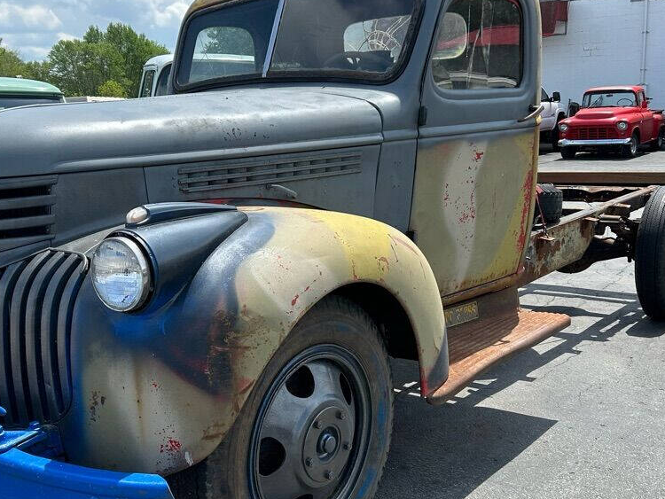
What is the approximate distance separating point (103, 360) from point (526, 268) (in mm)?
2871

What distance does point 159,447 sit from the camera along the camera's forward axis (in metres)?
2.14

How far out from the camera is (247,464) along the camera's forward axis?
237 centimetres

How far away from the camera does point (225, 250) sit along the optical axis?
2.29 m

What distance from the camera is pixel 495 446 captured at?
149 inches

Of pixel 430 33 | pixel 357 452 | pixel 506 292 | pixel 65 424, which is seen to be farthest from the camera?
pixel 506 292

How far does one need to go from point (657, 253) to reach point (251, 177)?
11.4ft

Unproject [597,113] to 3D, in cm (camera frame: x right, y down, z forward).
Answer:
(640, -330, 2087)

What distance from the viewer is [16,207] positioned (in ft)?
7.92

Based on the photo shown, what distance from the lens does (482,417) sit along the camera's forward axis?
4.12m

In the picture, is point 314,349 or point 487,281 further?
point 487,281

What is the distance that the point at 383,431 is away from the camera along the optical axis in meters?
2.87

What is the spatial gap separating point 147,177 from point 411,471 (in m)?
1.71

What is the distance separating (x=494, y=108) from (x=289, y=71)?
3.16 ft

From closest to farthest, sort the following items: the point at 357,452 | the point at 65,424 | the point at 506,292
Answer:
the point at 65,424 → the point at 357,452 → the point at 506,292

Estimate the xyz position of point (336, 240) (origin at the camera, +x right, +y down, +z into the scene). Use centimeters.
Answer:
(1, -3, 257)

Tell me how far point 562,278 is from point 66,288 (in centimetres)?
597

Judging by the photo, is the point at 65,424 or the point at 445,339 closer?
the point at 65,424

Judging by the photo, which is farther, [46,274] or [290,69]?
[290,69]

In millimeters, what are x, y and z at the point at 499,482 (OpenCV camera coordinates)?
(669, 937, 3383)

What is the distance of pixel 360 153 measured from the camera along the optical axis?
3269mm

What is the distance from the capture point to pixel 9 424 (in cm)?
237

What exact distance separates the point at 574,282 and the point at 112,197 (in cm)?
559
